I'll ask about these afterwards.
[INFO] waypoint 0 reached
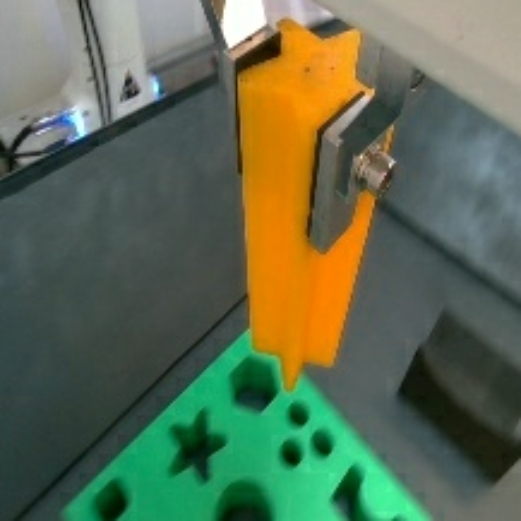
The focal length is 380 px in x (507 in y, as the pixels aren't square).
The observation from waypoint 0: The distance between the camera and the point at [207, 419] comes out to 15.1 inches.
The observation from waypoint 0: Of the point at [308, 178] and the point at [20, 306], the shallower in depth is the point at [308, 178].
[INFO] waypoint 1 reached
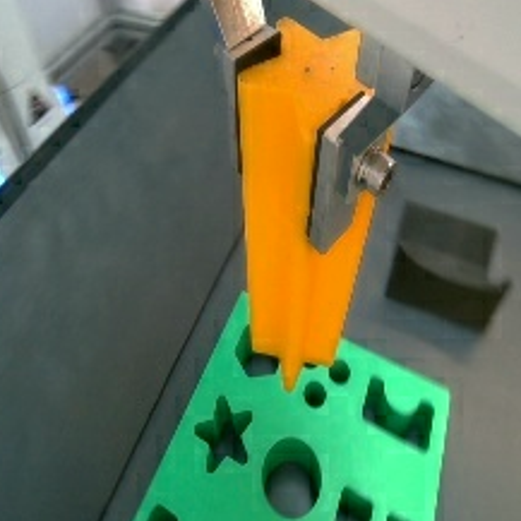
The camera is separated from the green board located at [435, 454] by 13.1 inches.
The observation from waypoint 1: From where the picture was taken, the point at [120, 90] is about 17.7 inches away.
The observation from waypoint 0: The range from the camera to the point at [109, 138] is 17.1 inches.
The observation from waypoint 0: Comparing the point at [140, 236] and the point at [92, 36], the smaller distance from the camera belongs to the point at [140, 236].
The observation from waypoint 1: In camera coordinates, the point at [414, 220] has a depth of 20.1 inches.
